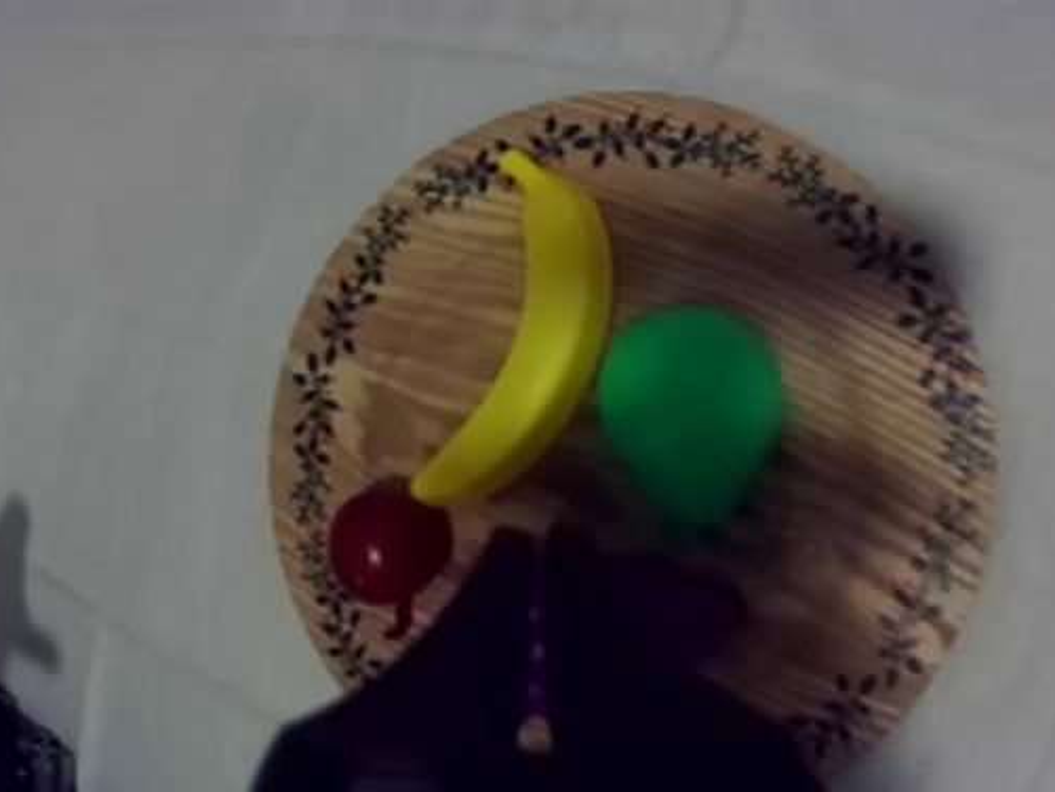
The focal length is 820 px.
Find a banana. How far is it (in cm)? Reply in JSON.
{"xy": [544, 346], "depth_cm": 30.2}
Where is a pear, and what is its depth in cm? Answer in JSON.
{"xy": [691, 405], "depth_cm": 26.2}
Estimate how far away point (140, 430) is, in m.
0.398
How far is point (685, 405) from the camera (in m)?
0.262
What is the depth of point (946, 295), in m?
0.284
